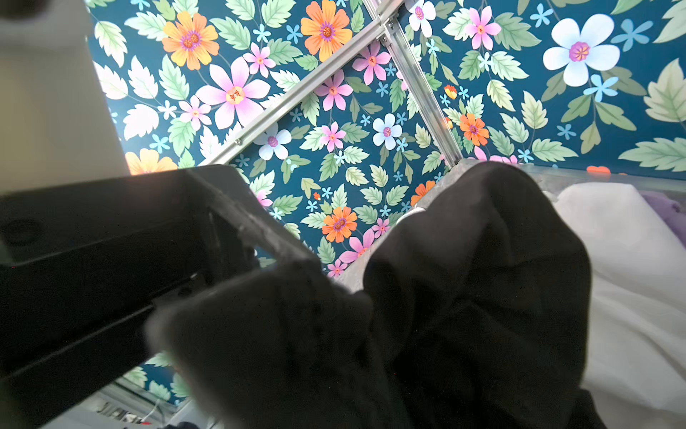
camera to the spot at (456, 92) longer than camera to the spot at (166, 187)? True or false? Answer: true
Range to the spot at (110, 53)? Give it in m. Answer: 0.461 metres
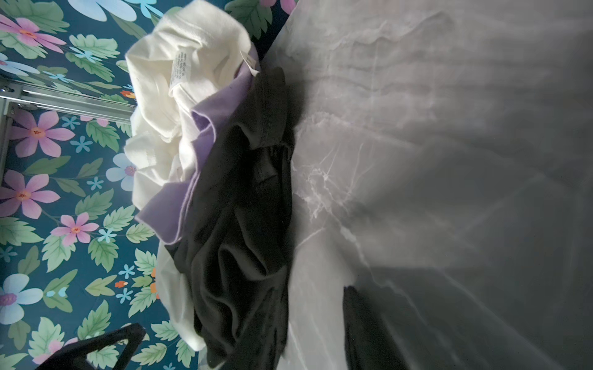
camera to the spot at (281, 175) longer than camera to the spot at (405, 105)? True or false? Answer: true
Range to the spot at (327, 240)? Give it in m. Answer: 0.116 metres
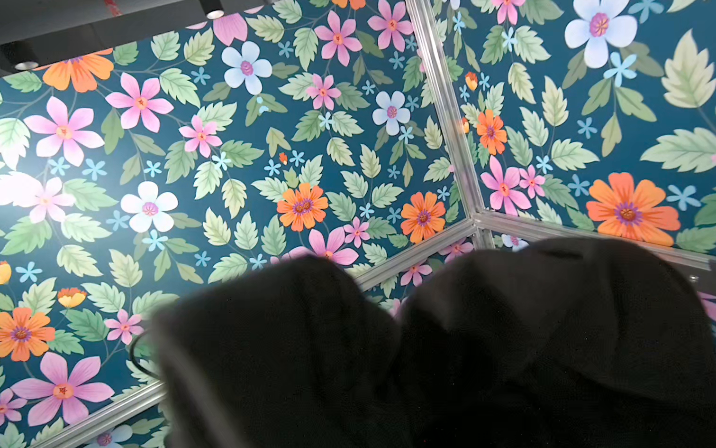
Range to the spot at (308, 148)? Give it in m. Answer: 0.667 metres
